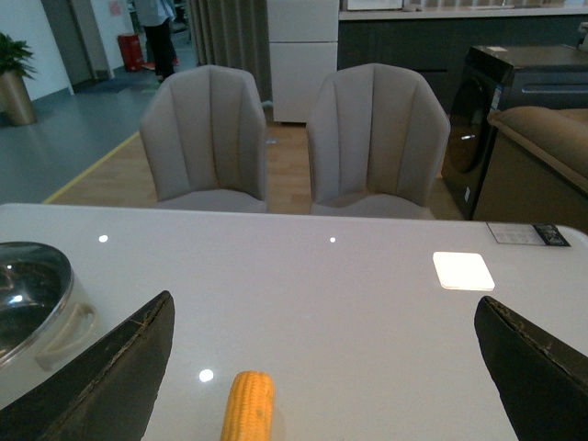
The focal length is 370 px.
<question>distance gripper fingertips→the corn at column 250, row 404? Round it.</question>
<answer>13 in away.</answer>
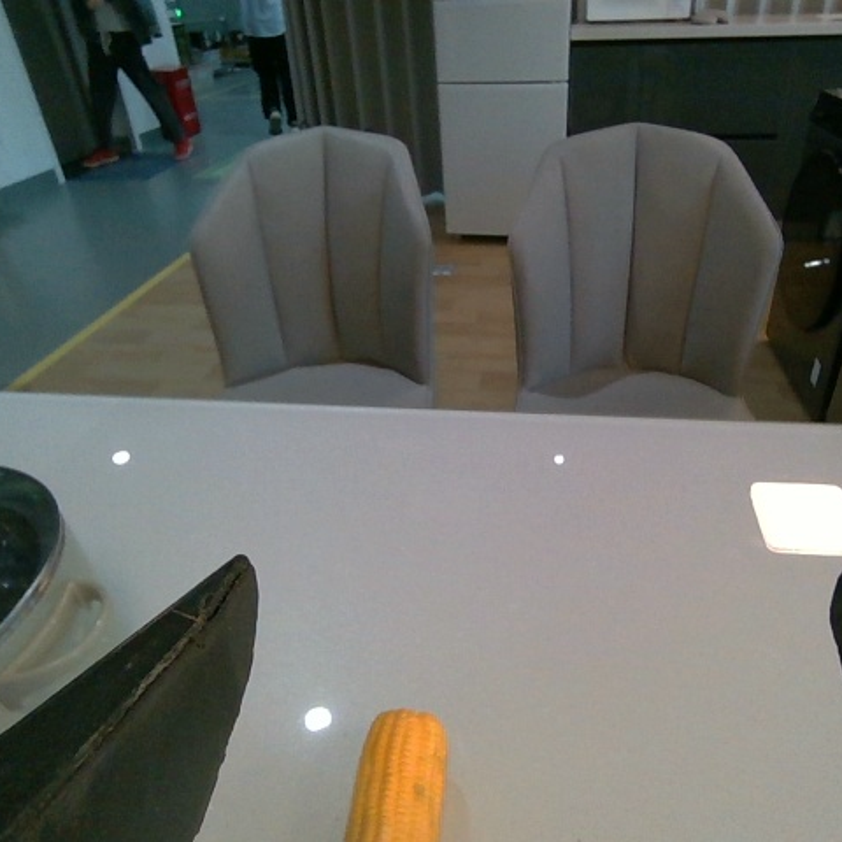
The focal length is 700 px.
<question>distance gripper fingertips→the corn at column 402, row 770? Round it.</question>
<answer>13 in away.</answer>
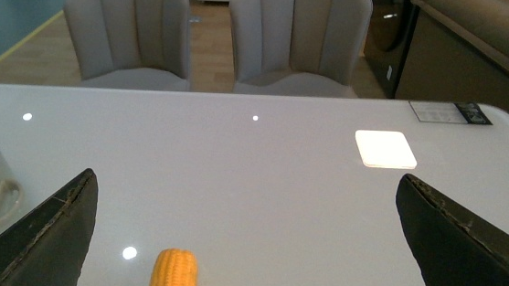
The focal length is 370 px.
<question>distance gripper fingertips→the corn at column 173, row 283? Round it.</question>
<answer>13 in away.</answer>
